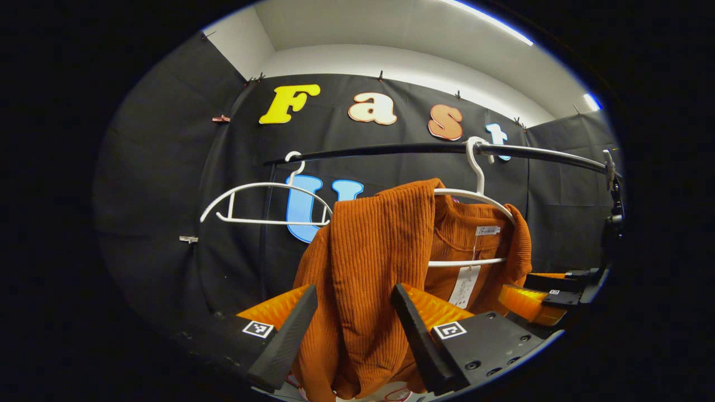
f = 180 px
Give me the depth of pixel (412,100). [cm] -> Somewhere near 74.8 cm.
Estimate the true distance between pixel (492,164) and pixel (412,100). [cm] -> Around 54.8 cm.
If you measured straight from pixel (216,153) to pixel (238,293) with a ruler, what would you get, in cm? -> About 82.8 cm apart.
Where along the depth axis is pixel (290,103), counting from the camera, in cm? -> Maybe 73.4 cm.
How far apart are pixel (466,293) and pixel (290,103) in real space, point to point, in cm? -> That's roughly 104.3 cm.
the depth at pixel (262,306), in cm? -> Close to 8.3 cm.
